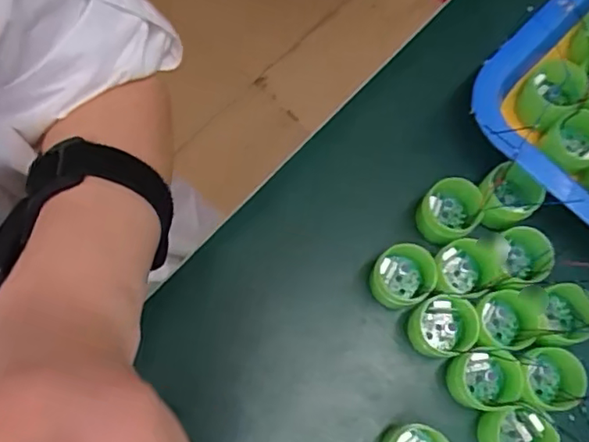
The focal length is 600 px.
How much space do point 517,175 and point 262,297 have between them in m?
0.153

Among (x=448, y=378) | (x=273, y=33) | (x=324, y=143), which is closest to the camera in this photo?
(x=448, y=378)

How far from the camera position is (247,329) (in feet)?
1.028

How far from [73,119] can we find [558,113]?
0.250m

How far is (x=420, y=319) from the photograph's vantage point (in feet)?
1.014

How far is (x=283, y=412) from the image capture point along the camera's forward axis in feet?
0.989

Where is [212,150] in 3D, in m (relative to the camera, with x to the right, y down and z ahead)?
(-0.142, -0.123, 1.036)

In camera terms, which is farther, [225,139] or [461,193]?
[225,139]

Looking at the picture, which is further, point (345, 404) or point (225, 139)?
point (225, 139)

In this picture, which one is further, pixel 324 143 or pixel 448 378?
pixel 324 143

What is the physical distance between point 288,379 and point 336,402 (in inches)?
1.06

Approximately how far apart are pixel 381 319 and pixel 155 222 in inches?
5.25

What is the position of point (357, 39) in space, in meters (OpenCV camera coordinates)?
(0.104, -0.300, 0.987)

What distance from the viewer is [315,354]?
313 millimetres

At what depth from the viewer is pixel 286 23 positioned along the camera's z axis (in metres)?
1.223

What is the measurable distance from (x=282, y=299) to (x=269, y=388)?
0.153 ft

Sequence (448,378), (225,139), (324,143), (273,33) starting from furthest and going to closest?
(273,33) → (225,139) → (324,143) → (448,378)

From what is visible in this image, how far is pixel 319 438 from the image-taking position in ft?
0.982

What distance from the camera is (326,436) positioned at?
300 millimetres

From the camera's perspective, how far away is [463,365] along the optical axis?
0.299 m

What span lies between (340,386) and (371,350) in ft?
0.083

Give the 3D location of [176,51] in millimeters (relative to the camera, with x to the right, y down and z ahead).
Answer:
(-65, -93, 327)

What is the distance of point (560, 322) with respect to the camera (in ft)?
1.023
